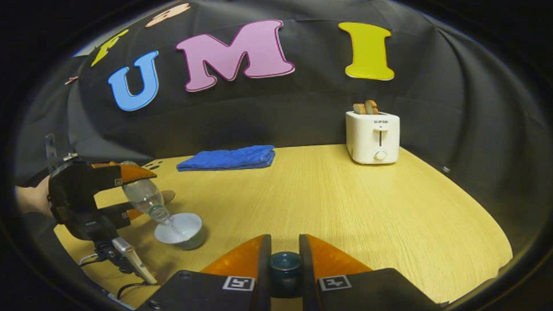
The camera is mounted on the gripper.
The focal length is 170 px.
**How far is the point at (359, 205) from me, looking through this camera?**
25.8 cm

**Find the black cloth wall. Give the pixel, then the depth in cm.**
(283, 109), 55.1 cm

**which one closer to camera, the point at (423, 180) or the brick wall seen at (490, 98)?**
There isn't a brick wall in this view.

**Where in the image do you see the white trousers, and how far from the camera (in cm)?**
This photo doesn't show any white trousers.

